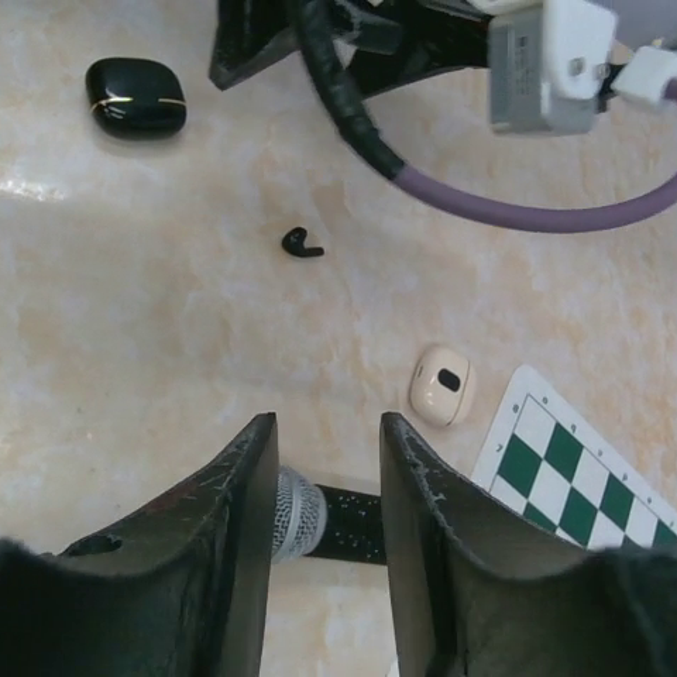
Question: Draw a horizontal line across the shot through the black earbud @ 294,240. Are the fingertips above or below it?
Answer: In the shot, the fingertips are below the black earbud @ 294,240.

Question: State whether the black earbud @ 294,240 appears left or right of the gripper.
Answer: Left, as far as I can tell.

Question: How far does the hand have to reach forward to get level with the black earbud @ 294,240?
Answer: The black earbud @ 294,240 is 0.217 m ahead.

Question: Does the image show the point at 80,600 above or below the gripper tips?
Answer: The point at 80,600 appears below the gripper tips in the image.

